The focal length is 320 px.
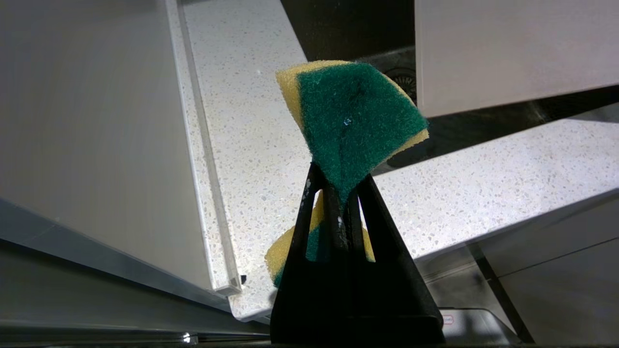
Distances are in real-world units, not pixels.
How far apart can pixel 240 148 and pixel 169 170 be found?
0.099 m

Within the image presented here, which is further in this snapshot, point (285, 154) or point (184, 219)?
point (285, 154)

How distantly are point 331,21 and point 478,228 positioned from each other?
51.5cm

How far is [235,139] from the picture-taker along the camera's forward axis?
15.12 inches

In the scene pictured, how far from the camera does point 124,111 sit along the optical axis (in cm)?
25.7

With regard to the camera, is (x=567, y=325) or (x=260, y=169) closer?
(x=260, y=169)

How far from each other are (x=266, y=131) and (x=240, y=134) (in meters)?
0.032

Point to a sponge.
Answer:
(351, 118)

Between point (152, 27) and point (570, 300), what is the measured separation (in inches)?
38.88

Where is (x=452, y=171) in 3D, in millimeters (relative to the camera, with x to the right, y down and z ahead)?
(160, -8, 350)

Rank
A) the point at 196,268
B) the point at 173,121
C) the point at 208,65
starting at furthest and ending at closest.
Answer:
the point at 208,65 > the point at 173,121 > the point at 196,268

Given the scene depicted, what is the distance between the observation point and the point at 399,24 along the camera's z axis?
69.9 cm

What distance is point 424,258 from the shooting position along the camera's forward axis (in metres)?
0.313

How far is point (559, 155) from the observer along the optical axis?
35.5 centimetres

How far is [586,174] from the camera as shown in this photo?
0.343 meters

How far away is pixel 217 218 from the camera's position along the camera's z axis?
327mm

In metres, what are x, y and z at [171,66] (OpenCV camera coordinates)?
(-0.183, -0.149, 0.416)

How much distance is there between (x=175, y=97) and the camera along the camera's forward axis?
1.268 feet
